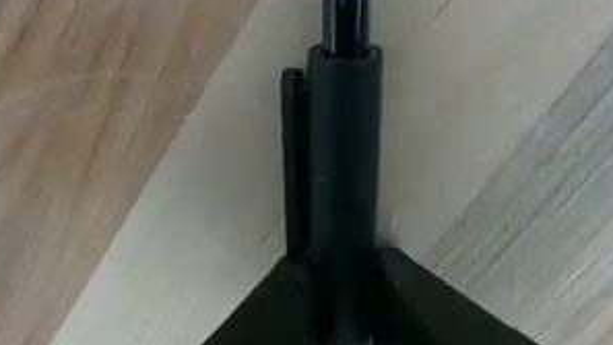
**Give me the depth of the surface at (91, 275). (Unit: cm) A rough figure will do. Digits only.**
11

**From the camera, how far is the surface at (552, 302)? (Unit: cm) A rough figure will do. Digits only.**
11

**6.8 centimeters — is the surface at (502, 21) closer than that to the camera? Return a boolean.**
false

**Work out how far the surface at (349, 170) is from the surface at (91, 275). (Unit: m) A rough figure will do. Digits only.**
0.05

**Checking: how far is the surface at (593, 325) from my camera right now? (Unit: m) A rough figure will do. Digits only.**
0.11

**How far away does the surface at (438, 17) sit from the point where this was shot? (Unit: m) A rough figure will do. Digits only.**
0.09

